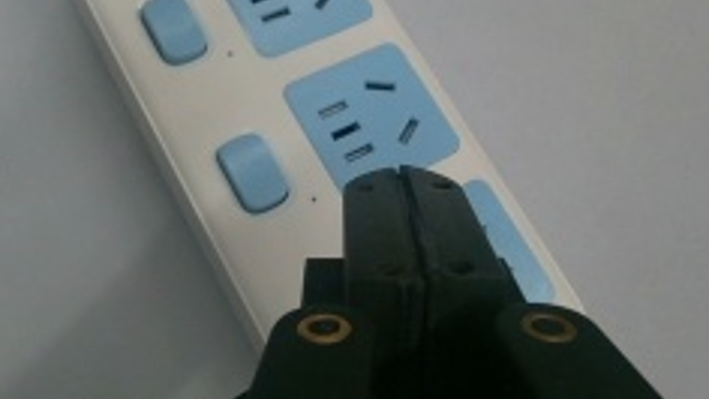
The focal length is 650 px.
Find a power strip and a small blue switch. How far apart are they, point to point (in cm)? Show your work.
Power strip: at (286, 97), depth: about 16.1 cm
Small blue switch: at (244, 157), depth: about 15.4 cm
Offset in the image plane: about 1.8 cm
Depth offset = 16.1 - 15.4 = 0.7 cm
Distance = sqrt(offset in the image plane^2 + depth offset^2) = sqrt(1.8^2 + 0.7^2) = 1.9 cm
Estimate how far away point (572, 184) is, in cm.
20.1
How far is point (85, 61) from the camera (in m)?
0.18
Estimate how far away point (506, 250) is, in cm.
15.7
